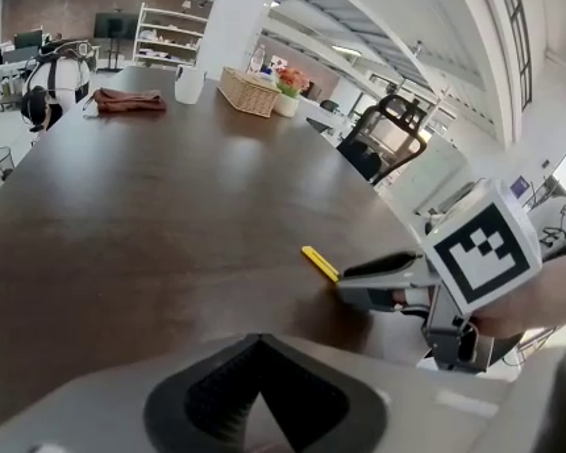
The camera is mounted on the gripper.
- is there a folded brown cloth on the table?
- Yes, a brown cloth is lying near the far left edge of the table.
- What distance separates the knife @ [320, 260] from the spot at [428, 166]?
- My estimate is 522.8 cm.
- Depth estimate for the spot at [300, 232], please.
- I'd estimate 28.8 cm.
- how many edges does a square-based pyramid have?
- 8 edges
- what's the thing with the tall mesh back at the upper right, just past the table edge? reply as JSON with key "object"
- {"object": "office chair"}
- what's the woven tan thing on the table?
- It's a wicker basket.
